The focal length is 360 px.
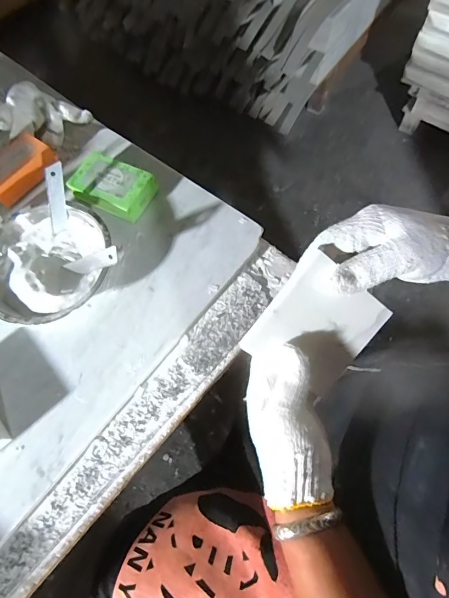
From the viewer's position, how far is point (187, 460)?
1101 millimetres

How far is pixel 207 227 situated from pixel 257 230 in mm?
61

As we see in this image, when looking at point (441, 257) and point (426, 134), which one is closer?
point (441, 257)

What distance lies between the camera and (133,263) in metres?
0.433

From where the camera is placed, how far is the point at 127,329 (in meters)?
0.403

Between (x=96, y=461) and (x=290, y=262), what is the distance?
305mm

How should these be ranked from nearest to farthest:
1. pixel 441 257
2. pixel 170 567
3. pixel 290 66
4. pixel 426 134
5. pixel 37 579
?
pixel 441 257, pixel 37 579, pixel 170 567, pixel 290 66, pixel 426 134

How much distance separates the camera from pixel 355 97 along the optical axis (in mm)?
1630

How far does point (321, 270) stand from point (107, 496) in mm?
301

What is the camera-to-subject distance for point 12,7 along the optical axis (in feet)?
6.178

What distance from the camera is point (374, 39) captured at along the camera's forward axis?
68.18 inches

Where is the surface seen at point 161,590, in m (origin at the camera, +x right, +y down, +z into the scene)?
(-0.069, 0.322, 0.401)

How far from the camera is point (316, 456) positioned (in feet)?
0.960

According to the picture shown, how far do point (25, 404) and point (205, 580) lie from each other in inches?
10.58

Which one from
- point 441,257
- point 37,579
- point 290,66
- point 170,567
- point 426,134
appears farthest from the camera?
point 426,134

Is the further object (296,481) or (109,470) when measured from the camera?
(109,470)

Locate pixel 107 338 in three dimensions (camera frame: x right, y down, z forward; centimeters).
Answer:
(-12.9, 4.4, 40.1)

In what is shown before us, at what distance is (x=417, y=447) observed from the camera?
0.290 metres

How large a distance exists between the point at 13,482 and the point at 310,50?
60.33 inches

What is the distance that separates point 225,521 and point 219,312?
244mm

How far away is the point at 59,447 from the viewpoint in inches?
14.44

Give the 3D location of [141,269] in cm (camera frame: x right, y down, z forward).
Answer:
(-9.7, -3.5, 42.9)

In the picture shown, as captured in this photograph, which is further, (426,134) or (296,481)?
(426,134)
